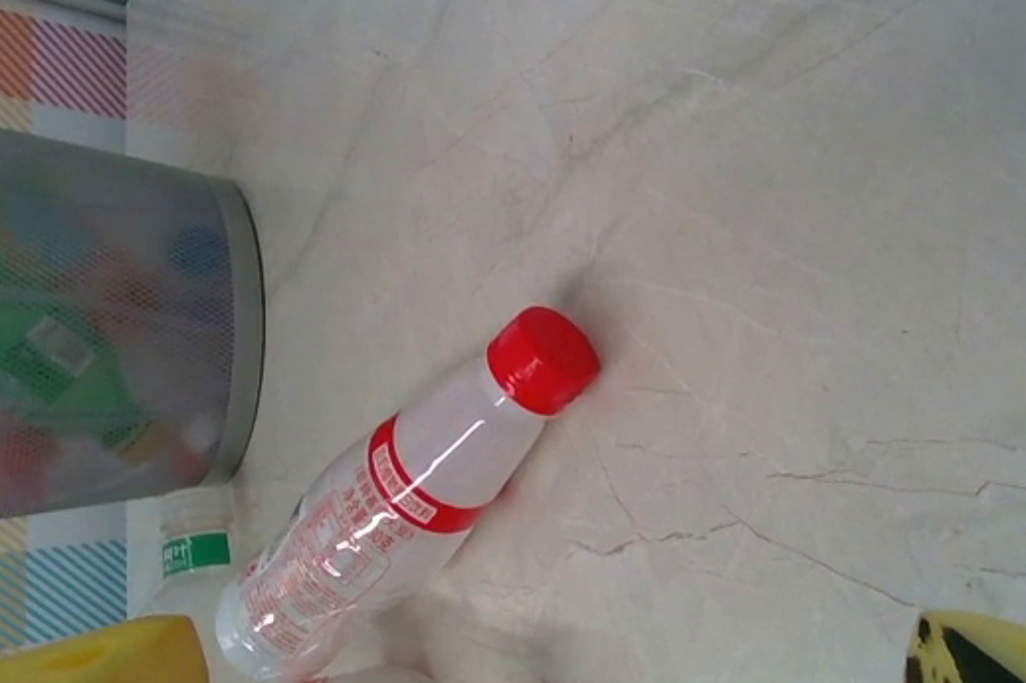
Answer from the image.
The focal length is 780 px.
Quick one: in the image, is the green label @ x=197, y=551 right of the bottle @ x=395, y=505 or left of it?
Left.

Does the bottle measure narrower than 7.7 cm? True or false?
True.

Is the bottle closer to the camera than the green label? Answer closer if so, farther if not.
Closer.

